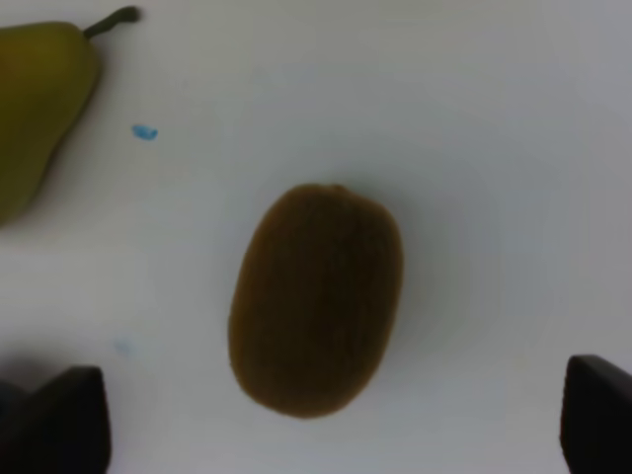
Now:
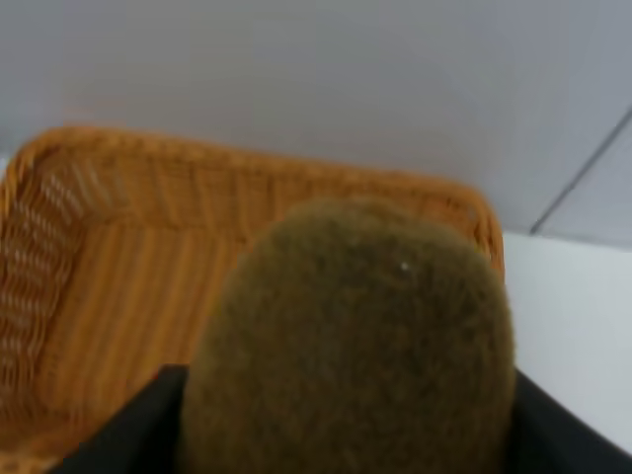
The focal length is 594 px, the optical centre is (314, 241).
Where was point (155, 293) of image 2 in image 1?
out of view
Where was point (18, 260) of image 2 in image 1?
out of view
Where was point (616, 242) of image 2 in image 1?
out of view
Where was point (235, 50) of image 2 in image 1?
out of view
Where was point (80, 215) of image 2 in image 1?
out of view
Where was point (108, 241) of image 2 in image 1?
out of view
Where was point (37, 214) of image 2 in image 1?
out of view
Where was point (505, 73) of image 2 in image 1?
out of view
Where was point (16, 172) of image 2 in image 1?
out of view
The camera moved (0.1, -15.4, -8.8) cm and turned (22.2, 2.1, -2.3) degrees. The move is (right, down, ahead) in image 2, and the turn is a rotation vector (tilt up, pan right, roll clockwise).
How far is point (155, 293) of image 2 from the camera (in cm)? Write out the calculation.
Match in image 1: out of view, so can't triangulate
Estimated depth ~ 38.1 cm
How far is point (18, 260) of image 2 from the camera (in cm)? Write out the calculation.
Match in image 1: out of view, so can't triangulate
Estimated depth ~ 35.7 cm
